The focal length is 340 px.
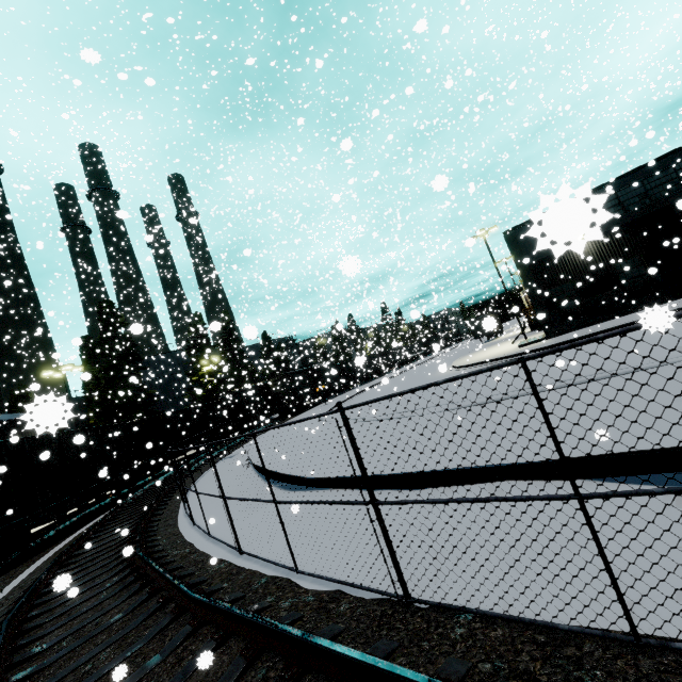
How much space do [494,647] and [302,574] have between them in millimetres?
2916

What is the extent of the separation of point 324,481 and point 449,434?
11.1ft

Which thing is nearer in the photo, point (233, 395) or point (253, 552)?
point (253, 552)

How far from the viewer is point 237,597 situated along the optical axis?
454 cm

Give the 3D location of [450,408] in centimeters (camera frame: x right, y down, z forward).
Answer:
(370, 229, 1155)

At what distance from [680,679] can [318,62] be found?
28.4 ft

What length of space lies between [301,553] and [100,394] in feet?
115

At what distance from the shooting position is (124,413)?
121 feet

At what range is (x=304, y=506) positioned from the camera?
7621mm

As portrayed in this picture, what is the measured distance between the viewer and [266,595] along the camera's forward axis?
177 inches

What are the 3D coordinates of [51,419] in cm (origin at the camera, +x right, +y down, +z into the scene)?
(-106, 29, 125)

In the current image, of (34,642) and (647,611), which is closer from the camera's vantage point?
(647,611)

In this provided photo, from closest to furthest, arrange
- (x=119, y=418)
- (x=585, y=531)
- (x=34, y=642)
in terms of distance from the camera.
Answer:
(x=585, y=531) < (x=34, y=642) < (x=119, y=418)

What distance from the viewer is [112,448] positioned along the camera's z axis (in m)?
20.3

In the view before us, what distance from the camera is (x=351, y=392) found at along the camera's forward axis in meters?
42.6

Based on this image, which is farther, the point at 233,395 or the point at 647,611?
the point at 233,395

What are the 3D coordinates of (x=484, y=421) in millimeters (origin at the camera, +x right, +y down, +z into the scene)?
(3632, 2039, 8641)

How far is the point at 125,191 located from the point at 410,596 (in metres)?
9.28

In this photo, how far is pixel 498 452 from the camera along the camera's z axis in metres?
6.25

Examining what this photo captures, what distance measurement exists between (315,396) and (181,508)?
3160 cm

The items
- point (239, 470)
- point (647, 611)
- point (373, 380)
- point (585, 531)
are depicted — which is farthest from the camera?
point (373, 380)

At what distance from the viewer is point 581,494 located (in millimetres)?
2432

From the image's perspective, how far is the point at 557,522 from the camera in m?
3.95
